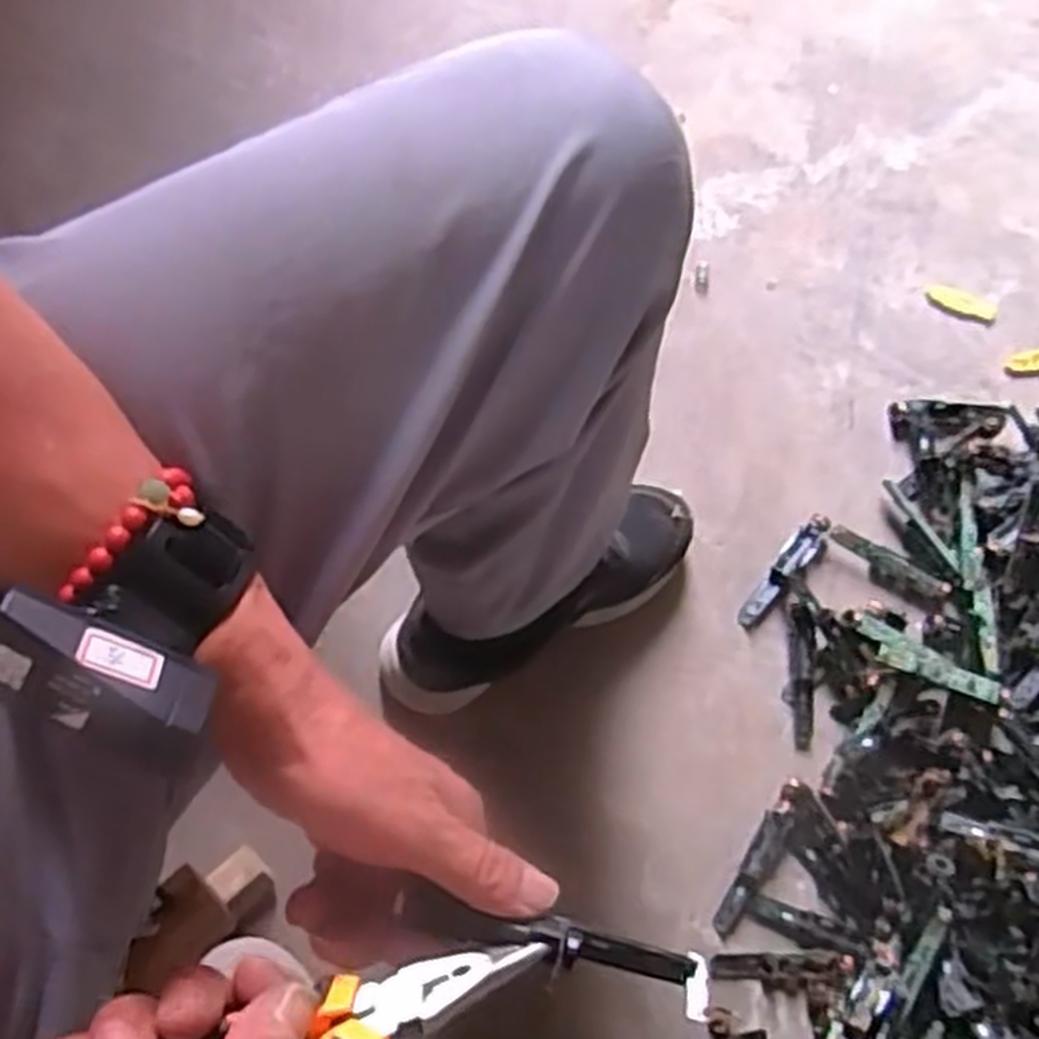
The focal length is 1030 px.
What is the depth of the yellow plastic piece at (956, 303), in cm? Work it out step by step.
Edge pixels: (924, 295), (997, 314)
Actual span ≈ 6.6 cm
Span in pixels = √((997 - 924)² + (314 - 295)²) = 75 px
Depth = focal length × actual span / span in pixels = 1030 × 6.6 / 75 = 90.6 cm
